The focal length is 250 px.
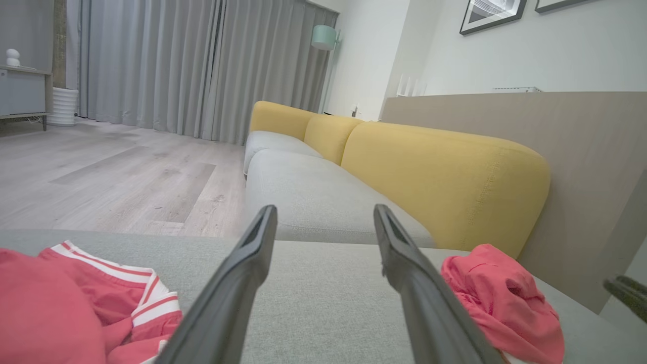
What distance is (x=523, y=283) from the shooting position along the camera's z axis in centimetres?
31.3

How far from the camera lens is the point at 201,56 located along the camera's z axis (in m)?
3.006

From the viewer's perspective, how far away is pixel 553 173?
2.654 ft

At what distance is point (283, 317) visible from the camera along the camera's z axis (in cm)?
26.7

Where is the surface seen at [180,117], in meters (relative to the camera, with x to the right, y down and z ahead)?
(-1.839, -0.989, 3.133)

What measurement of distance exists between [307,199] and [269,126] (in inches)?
84.67

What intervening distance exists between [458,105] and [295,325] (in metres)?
1.347

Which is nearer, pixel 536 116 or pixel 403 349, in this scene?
pixel 403 349

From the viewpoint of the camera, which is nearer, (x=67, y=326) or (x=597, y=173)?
(x=67, y=326)

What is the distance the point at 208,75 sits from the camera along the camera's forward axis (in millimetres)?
3089

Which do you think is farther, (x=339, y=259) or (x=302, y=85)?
(x=302, y=85)

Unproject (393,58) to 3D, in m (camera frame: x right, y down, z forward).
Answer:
(0.519, -1.015, 1.835)

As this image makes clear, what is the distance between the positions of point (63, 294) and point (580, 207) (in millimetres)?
1138

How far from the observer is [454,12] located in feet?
5.512

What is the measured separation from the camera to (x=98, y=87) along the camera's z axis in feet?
9.040

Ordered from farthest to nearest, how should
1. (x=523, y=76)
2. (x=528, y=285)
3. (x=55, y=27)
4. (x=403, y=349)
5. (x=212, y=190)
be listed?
(x=55, y=27) → (x=212, y=190) → (x=523, y=76) → (x=528, y=285) → (x=403, y=349)

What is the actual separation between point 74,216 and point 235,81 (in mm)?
2726

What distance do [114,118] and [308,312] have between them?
378.9 cm

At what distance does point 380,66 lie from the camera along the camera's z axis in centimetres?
199.9

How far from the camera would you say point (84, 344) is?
0.501 feet

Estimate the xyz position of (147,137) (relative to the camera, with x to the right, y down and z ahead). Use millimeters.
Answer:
(-1881, -599, 2582)

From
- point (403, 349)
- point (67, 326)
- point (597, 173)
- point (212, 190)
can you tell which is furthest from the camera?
point (212, 190)

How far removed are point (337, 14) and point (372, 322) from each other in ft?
12.860
